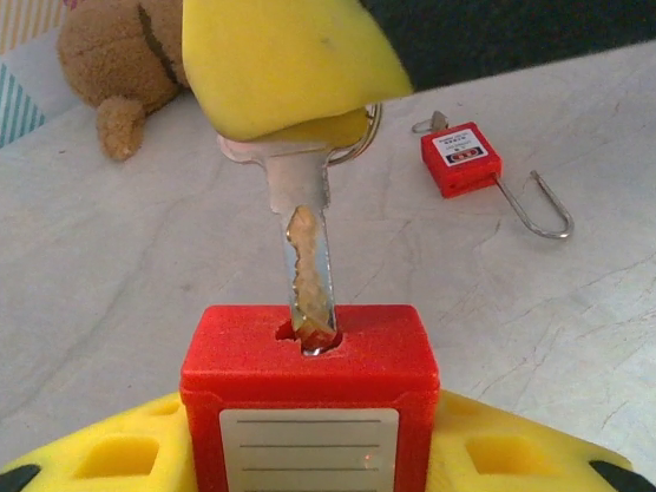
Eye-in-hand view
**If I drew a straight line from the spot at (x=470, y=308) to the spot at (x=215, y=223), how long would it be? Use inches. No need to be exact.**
7 inches

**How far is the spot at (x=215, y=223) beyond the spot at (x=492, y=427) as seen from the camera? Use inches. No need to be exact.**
10 inches

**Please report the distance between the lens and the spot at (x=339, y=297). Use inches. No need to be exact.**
11 inches

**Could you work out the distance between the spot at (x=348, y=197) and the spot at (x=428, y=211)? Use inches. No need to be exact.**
2 inches

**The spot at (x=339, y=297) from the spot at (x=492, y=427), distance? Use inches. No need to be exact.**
8 inches

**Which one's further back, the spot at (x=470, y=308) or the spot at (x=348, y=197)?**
the spot at (x=348, y=197)

